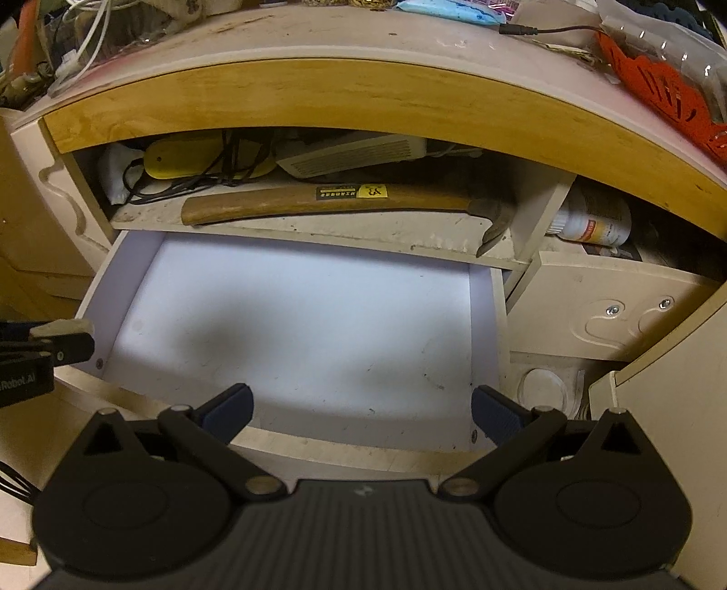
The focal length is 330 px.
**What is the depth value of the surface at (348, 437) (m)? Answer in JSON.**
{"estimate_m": 0.287}

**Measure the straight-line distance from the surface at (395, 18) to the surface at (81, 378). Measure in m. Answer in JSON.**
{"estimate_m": 0.411}

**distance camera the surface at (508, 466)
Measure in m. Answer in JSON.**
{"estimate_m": 0.061}

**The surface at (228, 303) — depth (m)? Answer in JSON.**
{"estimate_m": 0.354}

